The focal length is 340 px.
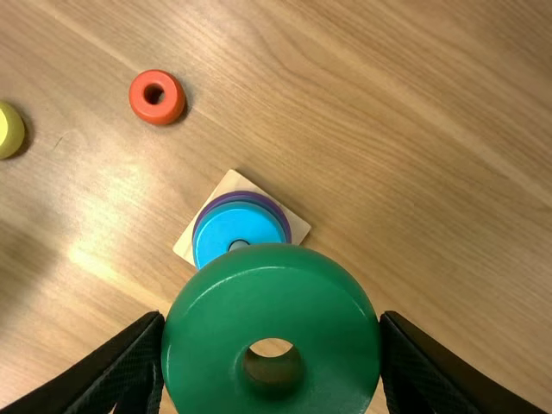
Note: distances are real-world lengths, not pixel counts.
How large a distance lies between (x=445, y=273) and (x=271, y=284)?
289 mm

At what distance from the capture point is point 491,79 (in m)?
0.304

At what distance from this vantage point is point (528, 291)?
0.321 m

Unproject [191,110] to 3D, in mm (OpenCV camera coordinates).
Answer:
(-68, -84, 287)

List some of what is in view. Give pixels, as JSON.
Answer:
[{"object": "green ring", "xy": [199, 302]}]

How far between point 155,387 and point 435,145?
302 millimetres

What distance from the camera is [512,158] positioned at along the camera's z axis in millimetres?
311

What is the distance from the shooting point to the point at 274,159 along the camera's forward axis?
11.61 inches

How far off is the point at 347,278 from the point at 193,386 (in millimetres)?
47

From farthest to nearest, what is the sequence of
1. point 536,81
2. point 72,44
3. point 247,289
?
point 536,81, point 72,44, point 247,289

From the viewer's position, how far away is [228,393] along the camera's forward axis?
0.083 m

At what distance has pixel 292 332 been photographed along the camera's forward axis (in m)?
0.081

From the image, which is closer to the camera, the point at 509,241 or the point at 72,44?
the point at 72,44

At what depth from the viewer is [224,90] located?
28.8 centimetres

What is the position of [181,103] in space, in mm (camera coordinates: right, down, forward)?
(-73, -86, 274)

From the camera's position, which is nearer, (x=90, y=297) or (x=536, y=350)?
(x=90, y=297)

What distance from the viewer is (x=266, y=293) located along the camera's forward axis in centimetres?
8.0
